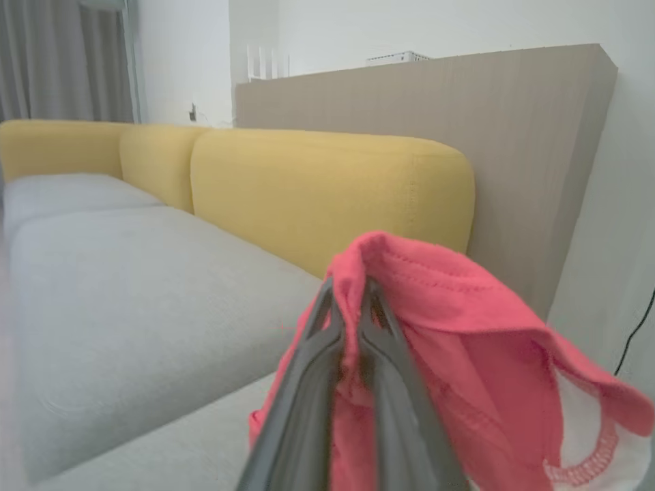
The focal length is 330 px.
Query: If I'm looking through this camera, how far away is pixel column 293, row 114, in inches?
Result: 54.6 inches
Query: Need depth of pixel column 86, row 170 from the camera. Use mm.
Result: 2268 millimeters
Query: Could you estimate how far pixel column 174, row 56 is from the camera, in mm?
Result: 2206 millimeters
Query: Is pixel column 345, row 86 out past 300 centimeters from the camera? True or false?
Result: false
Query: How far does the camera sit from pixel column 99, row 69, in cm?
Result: 295.2 centimeters
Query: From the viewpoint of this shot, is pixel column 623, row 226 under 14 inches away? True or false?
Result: false
